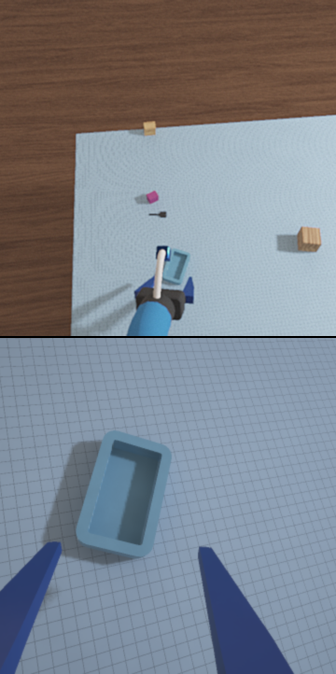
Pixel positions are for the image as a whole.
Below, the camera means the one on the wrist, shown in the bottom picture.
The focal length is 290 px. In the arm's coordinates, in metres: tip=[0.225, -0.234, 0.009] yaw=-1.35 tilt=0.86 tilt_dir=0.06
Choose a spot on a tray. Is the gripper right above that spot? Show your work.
Tray: pixel (124, 495)
Going straight down, the gripper lands at: (119, 557)
Error right in the picture: about 0.000 m
Error up in the picture: about 0.047 m
Picture right, in the arm's axes = (cos(yaw), sin(yaw)) = (cos(-1.35), sin(-1.35)) = (0.219, -0.976)
Picture up, in the arm's axes = (-sin(yaw), cos(yaw)) = (0.976, 0.219)
Move = error right * picture right + error up * picture up = 0.000 * (0.219, -0.976) + 0.047 * (0.976, 0.219) = (0.046, 0.010) m
New position = tip + move = (0.225, -0.234) + (0.046, 0.010) = (0.271, -0.224) m
Length of the move = sqrt(0.046^2 + 0.010^2) = 0.047 m
Lined up (within 0.02 m)? 0.047 >= 0.02, so no
